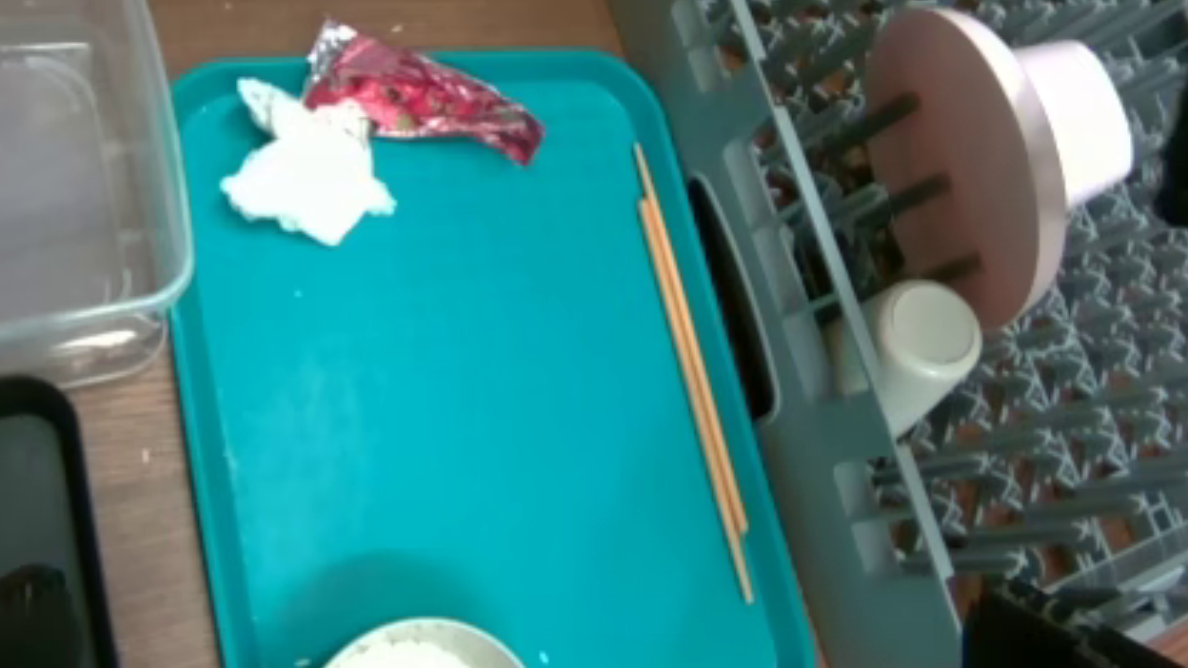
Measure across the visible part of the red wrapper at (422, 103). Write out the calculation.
Real size ~ 13.7 cm
Edges: (309, 60), (539, 148)
Apparent size = sqrt((539 - 309)**2 + (148 - 60)**2) = 246 px
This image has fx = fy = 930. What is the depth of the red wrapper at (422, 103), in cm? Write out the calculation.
Distance = focal length * real size / apparent size = 930 * 13.7 / 246 = 51.8 cm
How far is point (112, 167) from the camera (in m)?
0.464
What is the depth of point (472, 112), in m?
0.521
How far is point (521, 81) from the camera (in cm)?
56.4
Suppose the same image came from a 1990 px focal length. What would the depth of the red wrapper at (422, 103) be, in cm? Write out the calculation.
Distance = focal length * real size / apparent size = 1990 * 13.7 / 246 = 110.8 cm
